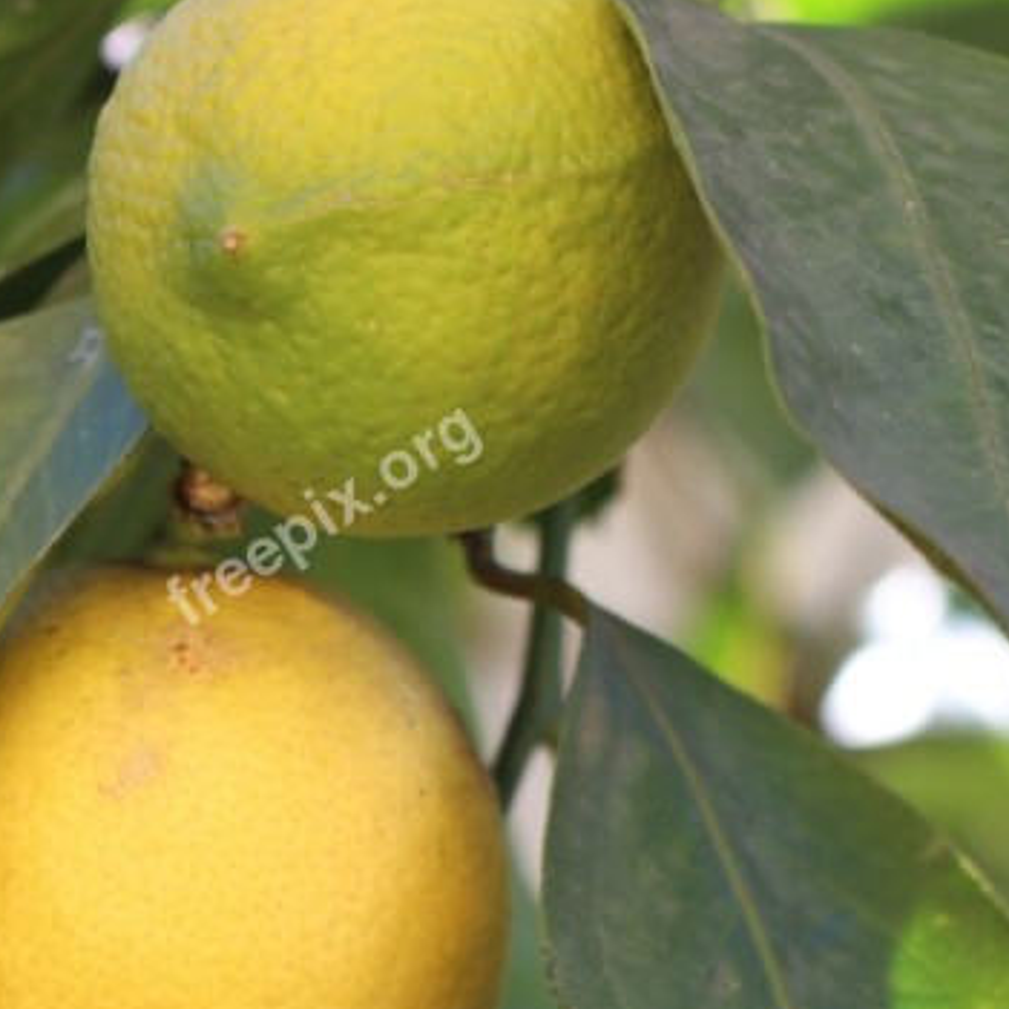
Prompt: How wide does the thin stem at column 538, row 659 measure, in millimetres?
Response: About 5 mm

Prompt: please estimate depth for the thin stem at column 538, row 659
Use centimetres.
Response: About 44.7 cm

